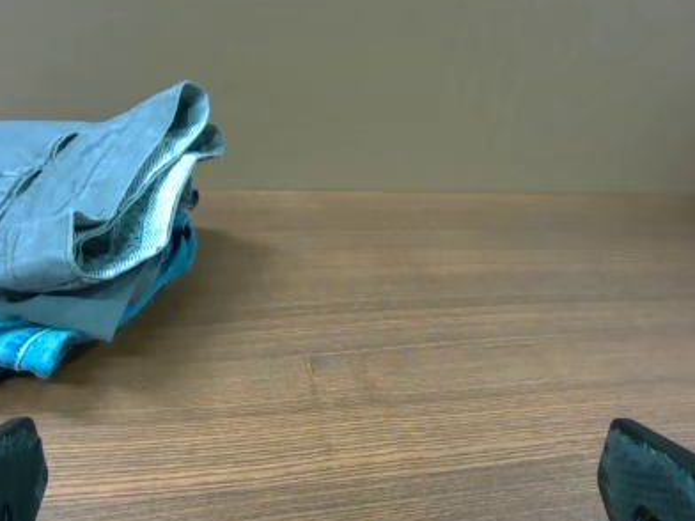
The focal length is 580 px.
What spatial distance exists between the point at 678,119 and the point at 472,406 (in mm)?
518

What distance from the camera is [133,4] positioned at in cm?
49.2

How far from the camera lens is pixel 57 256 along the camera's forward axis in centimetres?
29.6

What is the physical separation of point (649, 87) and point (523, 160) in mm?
161

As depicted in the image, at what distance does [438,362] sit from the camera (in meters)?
0.403

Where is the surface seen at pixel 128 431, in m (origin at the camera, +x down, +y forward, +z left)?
(0.095, 0.316, 0.121)

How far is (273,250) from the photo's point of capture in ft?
1.667

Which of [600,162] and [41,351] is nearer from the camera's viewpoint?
[41,351]

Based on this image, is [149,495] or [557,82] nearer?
[149,495]

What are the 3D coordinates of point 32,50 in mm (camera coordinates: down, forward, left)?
(-187, 494, 280)

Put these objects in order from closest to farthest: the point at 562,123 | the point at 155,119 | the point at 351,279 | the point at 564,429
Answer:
the point at 564,429
the point at 155,119
the point at 351,279
the point at 562,123

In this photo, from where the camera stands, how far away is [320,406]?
1.158 ft

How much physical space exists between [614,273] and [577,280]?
0.047 metres

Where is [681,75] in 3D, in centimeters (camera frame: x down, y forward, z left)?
(-21.0, 65.4, -37.8)

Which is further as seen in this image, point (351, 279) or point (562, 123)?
point (562, 123)

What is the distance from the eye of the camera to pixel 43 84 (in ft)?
1.681

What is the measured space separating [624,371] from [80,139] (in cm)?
43.1

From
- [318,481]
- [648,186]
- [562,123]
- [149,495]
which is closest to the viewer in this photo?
[149,495]

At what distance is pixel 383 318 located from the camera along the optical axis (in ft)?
1.450

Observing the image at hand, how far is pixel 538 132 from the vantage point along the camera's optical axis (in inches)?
25.83

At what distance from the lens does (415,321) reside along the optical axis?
0.442 meters

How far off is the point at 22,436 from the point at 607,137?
0.712 m

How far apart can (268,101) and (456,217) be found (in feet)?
0.754
